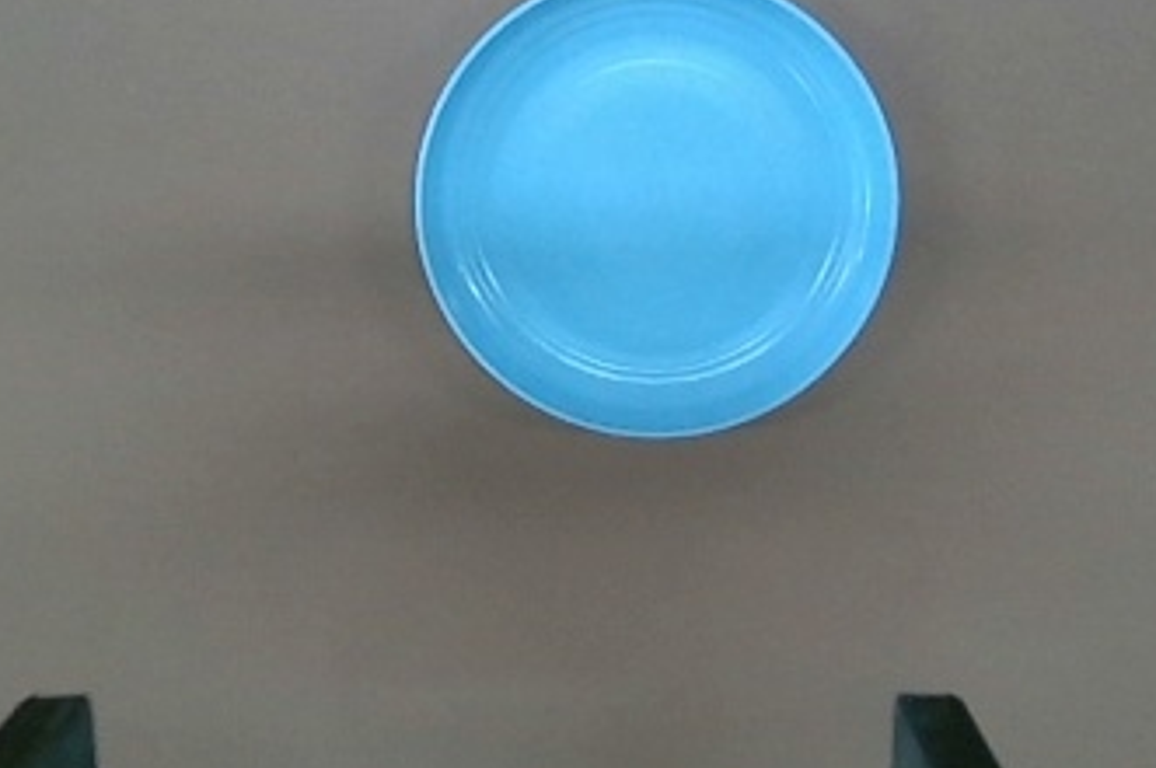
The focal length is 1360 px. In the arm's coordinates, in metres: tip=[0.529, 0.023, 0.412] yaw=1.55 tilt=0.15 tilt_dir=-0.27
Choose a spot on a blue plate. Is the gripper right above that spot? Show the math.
Blue plate: at (654, 162)
Where the gripper would land: (594, 136)
Gap right in the picture: about 0.025 m
Gap up in the picture: about -0.011 m
Picture right, in the arm's axes = (cos(yaw), sin(yaw)) = (cos(1.55), sin(1.55)) = (0.021, 1.000)
Picture up, in the arm's axes = (-sin(yaw), cos(yaw)) = (-1.000, 0.021)
Move = gap right * picture right + gap up * picture up = 0.025 * (0.021, 1.000) + (-0.011) * (-1.000, 0.021) = (0.012, 0.025) m
New position = tip + move = (0.529, 0.023) + (0.012, 0.025) = (0.541, 0.048) m
Length of the move = sqrt(0.012^2 + 0.025^2) = 0.028 m
Lined up (within 0.02 m)? 0.028 >= 0.02, so no
